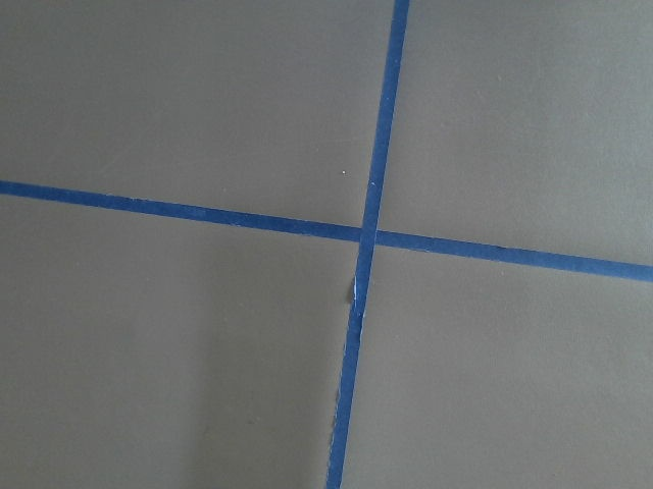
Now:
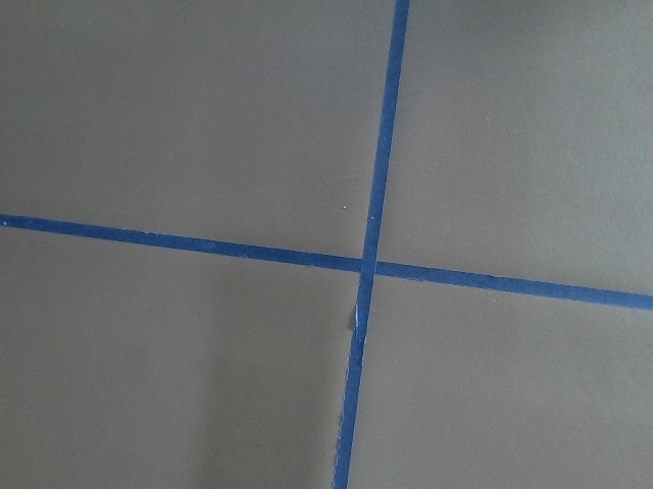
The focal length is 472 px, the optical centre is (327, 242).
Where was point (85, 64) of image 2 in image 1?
[67, 18]
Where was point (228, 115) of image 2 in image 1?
[219, 73]
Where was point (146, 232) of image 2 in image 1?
[132, 198]
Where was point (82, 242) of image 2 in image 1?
[65, 209]
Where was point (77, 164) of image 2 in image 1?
[59, 125]
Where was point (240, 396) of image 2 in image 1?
[231, 372]
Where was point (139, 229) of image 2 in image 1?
[125, 195]
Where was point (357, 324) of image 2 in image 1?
[356, 297]
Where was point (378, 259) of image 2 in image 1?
[378, 228]
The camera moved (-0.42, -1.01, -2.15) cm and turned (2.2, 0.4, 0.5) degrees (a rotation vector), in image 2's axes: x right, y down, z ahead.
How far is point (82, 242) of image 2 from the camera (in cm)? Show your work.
Same point in image 1: (65, 209)
Lens distortion: small
Without the rotation = (65, 209) rotated by (-2.2, -0.4, -0.5) degrees = (61, 229)
Disparity in x = 61 − 82 = -21 px
Pixels from centre = 61 − 327 = -266 px
Depth = (focal length × move right − pixels from centre × move ahead) / disparity = (472 × (-0.42) − (-266) × (-2.15)) / (-21) = (-198.24 − 571.9) / (-21) = -770.14 / (-21) = 36.7 cm
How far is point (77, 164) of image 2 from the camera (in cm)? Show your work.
Same point in image 1: (59, 125)
Lens distortion: small
Without the rotation = (59, 125) rotated by (-2.2, -0.4, -0.5) degrees = (56, 146)
Disparity in x = 56 − 77 = -21 px
Pixels from centre = 56 − 327 = -271 px
Depth = (focal length × move right − pixels from centre × move ahead) / disparity = (472 × (-0.42) − (-271) × (-2.15)) / (-21) = (-198.24 − 582.65) / (-21) = -780.89 / (-21) = 37.2 cm
